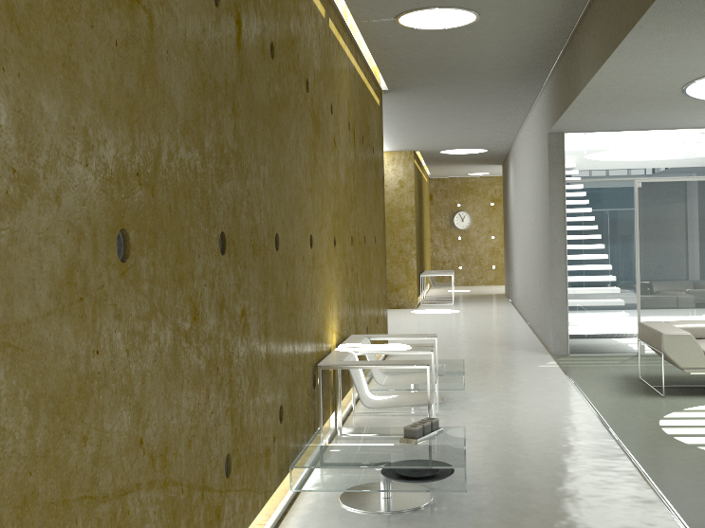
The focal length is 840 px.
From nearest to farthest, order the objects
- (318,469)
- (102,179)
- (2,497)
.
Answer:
1. (2,497)
2. (102,179)
3. (318,469)

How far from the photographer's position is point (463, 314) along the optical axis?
15957 mm

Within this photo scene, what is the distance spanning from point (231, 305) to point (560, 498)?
2.28 m

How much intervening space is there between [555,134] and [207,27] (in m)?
7.48

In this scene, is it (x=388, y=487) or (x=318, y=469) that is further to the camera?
(x=318, y=469)

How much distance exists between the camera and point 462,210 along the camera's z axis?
25185 millimetres

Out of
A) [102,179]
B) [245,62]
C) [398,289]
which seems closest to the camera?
[102,179]

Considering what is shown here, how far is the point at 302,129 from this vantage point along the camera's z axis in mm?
5163

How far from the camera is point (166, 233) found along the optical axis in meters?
2.78

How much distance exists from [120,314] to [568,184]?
8.41 meters

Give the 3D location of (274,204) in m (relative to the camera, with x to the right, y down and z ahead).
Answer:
(-0.40, -0.31, 4.37)

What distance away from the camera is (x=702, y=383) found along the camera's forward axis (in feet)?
26.2

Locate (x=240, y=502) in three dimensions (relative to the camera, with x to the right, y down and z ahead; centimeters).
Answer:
(-47, 101, 362)

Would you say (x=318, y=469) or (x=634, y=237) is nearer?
(x=318, y=469)

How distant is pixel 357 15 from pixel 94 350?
522 centimetres

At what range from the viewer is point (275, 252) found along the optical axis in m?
4.37

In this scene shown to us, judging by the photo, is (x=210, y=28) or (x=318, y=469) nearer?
(x=210, y=28)

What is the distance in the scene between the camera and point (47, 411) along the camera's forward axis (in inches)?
78.1

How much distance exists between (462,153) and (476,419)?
40.1 feet

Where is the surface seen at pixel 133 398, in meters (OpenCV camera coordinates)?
(-0.64, 0.39, 2.48)

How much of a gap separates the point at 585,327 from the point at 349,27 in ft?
15.8

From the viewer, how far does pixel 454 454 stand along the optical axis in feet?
14.7

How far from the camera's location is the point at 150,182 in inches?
104
